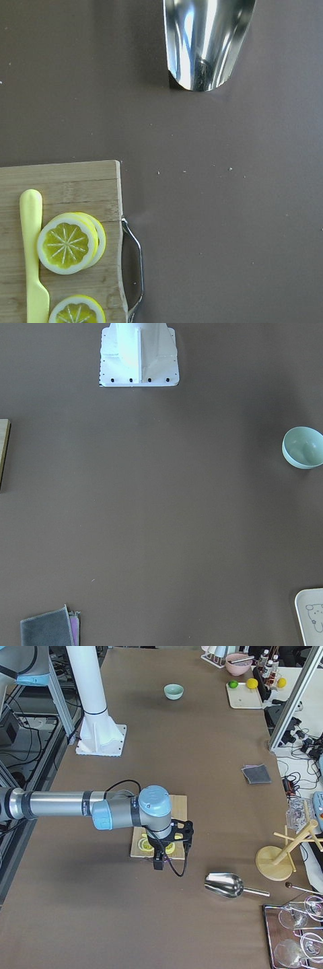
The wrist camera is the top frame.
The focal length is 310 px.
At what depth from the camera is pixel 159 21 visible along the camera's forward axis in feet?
1.189

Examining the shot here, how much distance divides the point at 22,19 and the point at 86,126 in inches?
5.79

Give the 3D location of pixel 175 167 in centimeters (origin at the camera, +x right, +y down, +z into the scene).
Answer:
(1.6, 0.6, 35.0)

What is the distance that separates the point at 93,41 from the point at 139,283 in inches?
10.91

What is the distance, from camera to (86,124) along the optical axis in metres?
0.358

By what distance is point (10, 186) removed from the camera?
13.36 inches

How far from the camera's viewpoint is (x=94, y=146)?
35.5 centimetres

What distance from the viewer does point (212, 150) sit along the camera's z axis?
1.148 ft

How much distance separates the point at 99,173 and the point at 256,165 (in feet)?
0.572

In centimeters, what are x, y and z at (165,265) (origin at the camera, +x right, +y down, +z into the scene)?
(0.4, 11.4, 34.3)

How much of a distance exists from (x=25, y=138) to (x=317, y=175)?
331mm

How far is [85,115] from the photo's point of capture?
1.175 ft

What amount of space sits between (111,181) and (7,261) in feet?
0.447

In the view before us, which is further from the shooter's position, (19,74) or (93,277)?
(19,74)

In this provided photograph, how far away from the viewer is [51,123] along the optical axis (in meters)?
0.359

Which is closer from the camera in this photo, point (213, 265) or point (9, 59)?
point (213, 265)

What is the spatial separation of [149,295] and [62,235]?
0.115m

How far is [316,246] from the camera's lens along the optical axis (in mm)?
338

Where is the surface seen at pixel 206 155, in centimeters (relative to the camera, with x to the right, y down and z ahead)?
(5.1, -0.6, 35.0)

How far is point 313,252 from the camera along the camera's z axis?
0.338m

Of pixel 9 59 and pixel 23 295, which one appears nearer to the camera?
pixel 23 295
